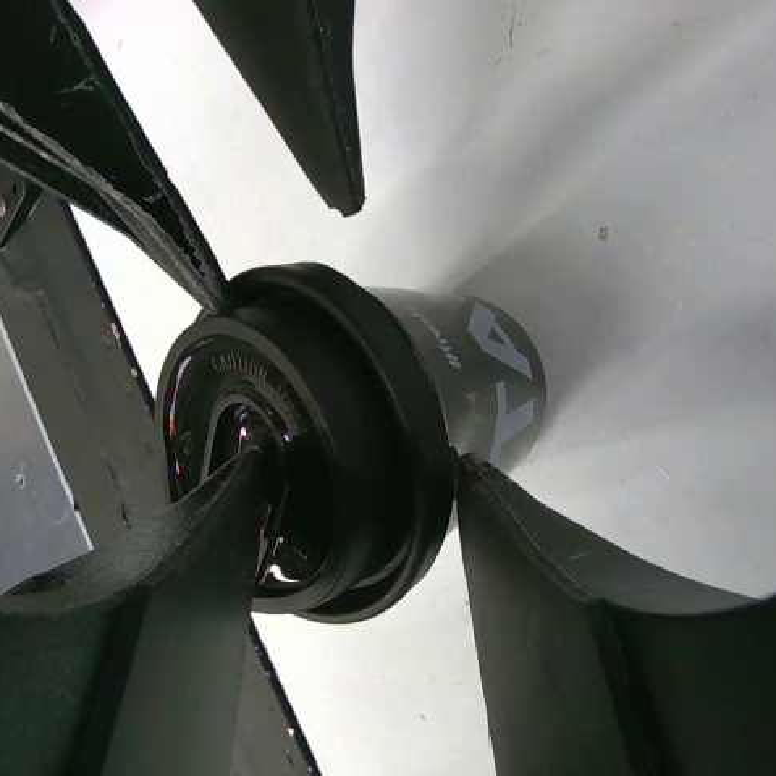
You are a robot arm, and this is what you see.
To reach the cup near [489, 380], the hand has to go right.
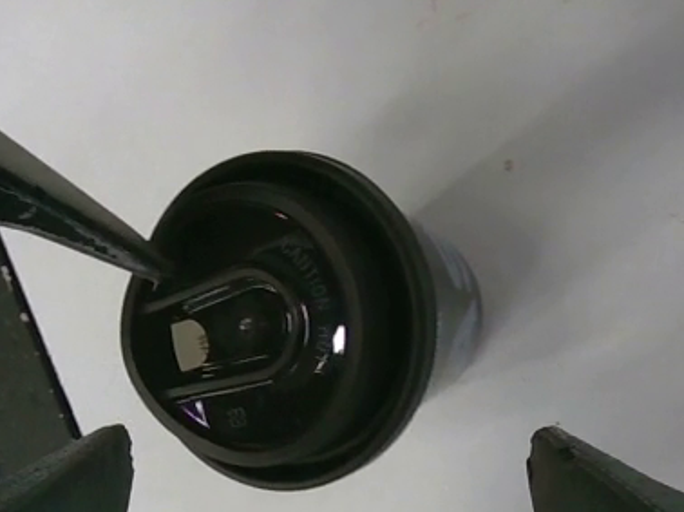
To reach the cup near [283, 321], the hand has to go left.
